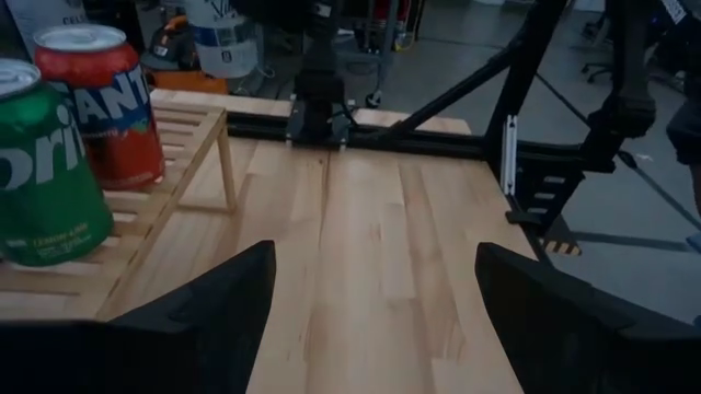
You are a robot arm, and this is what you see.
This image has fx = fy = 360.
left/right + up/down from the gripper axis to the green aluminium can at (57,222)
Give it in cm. left 19.5 centimetres, down 3.3 centimetres
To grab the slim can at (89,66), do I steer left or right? left
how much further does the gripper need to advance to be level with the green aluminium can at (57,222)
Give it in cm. 10.5 centimetres
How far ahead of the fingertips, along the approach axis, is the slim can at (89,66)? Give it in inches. 6.3 inches
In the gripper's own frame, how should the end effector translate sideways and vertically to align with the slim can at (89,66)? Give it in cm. left 19.1 centimetres, up 6.0 centimetres
